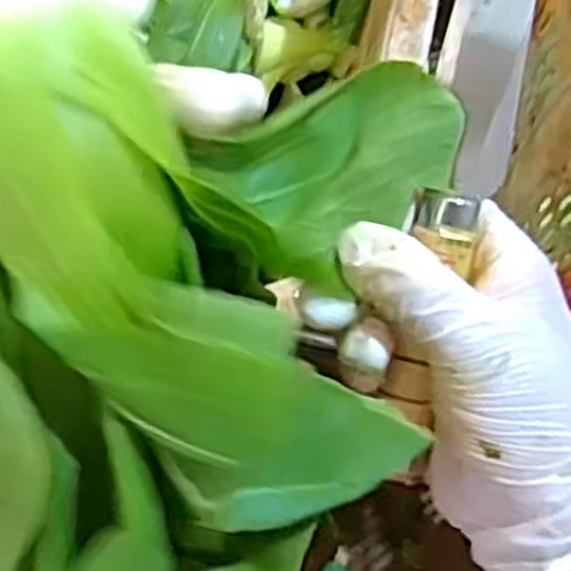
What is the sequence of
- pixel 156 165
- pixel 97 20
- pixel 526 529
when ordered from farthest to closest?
1. pixel 526 529
2. pixel 156 165
3. pixel 97 20

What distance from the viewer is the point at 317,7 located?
0.637 m

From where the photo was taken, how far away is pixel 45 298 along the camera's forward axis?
0.698 feet

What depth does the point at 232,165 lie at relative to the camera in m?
0.266

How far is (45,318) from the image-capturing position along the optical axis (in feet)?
0.699

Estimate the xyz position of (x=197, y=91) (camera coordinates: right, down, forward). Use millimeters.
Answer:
(-23, -50, 233)

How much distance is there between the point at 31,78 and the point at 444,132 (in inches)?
5.21

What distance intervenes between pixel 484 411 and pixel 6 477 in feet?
0.438

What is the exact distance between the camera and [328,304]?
0.873 feet

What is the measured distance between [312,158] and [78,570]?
13.6cm

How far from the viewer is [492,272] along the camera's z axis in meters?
0.282

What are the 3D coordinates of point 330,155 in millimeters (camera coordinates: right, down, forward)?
(13, -39, 272)

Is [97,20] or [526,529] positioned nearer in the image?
[97,20]

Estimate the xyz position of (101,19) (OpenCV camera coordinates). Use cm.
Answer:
(-4.2, -6.0, 20.2)

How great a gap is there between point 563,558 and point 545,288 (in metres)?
0.082

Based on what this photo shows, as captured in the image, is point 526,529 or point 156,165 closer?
point 156,165

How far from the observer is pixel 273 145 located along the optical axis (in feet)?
0.887

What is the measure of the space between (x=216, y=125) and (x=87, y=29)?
0.047 metres

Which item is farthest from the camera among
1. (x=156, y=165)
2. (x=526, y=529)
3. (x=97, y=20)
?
(x=526, y=529)

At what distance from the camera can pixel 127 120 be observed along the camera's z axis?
8.32 inches

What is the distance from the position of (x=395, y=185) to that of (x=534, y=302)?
5.6cm

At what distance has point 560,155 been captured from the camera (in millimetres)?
570
